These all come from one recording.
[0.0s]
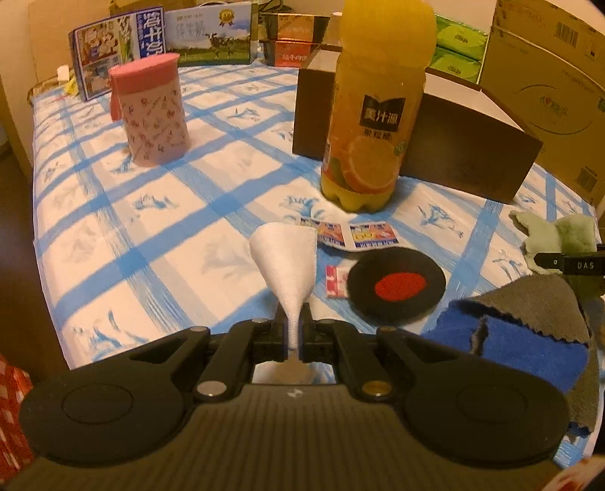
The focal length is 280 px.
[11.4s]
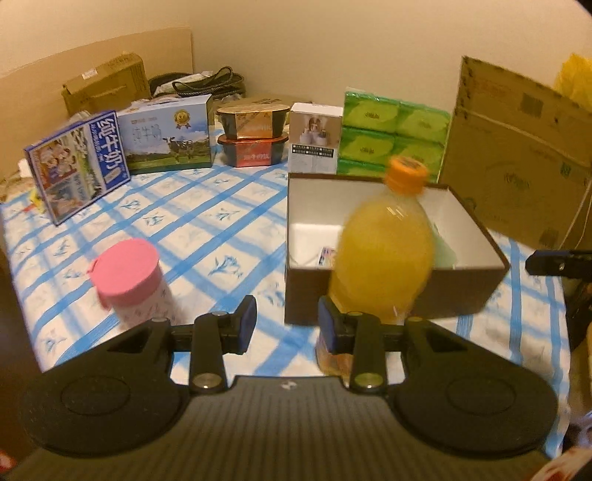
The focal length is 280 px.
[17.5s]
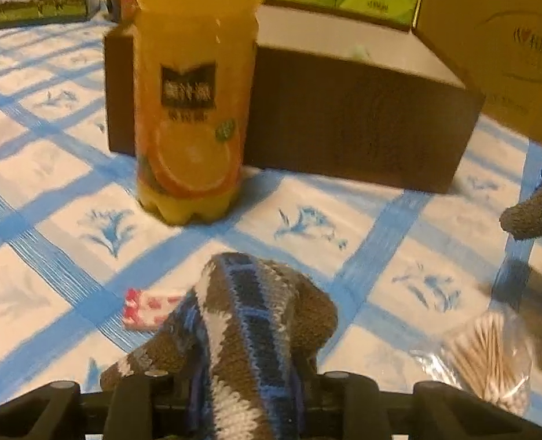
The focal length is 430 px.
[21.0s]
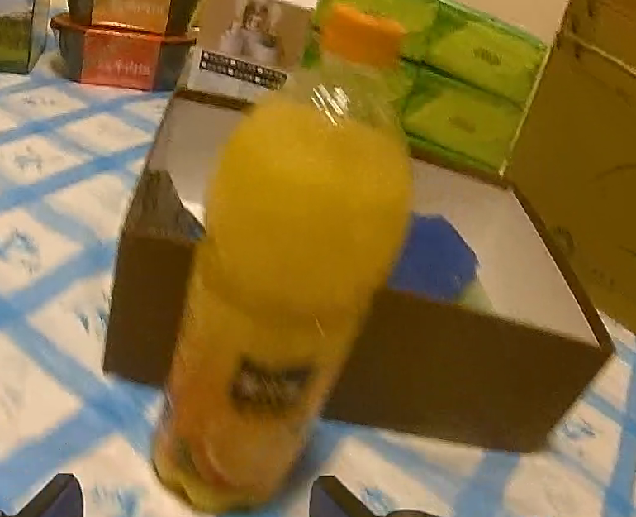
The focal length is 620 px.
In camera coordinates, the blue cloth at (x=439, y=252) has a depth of 18.6 inches.
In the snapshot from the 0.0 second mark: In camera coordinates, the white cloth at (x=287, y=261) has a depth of 5.6 inches.
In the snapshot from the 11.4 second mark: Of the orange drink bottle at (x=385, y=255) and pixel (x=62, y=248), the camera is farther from pixel (x=62, y=248).
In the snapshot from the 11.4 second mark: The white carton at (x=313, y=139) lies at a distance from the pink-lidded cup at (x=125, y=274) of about 21.9 inches.
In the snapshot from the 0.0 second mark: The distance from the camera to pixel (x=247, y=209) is 11.1 inches.
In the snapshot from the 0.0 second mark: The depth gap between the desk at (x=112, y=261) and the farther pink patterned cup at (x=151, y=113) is 2.3 inches.
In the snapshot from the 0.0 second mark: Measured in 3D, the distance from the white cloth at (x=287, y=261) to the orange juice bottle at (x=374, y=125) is 6.2 inches.
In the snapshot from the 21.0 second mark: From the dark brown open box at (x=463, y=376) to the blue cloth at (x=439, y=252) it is 4.4 inches.
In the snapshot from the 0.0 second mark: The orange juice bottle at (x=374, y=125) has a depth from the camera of 8.9 inches.
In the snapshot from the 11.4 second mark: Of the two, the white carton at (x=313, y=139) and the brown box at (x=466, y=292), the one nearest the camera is the brown box.
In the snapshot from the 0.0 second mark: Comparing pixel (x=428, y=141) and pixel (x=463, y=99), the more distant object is pixel (x=463, y=99).
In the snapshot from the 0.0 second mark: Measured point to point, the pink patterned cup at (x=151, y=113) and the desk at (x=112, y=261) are 7.1 inches apart.
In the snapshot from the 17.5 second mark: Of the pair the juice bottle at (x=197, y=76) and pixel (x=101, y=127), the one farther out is pixel (x=101, y=127).
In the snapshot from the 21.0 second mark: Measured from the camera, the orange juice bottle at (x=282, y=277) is 9.8 inches away.
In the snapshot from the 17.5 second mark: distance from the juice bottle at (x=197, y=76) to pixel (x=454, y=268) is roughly 9.7 inches
